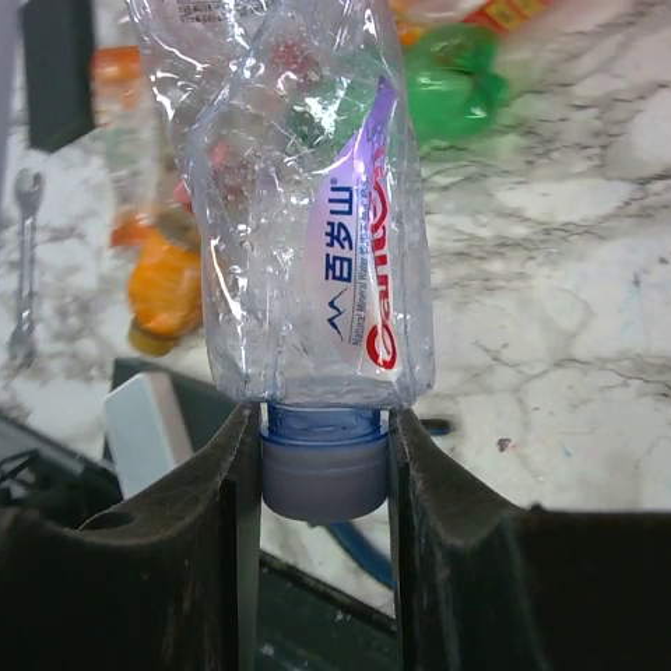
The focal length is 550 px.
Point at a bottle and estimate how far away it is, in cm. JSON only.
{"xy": [301, 171], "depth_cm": 10.9}
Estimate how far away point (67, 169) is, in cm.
58.5
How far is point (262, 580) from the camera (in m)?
0.437
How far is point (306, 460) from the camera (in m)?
0.111
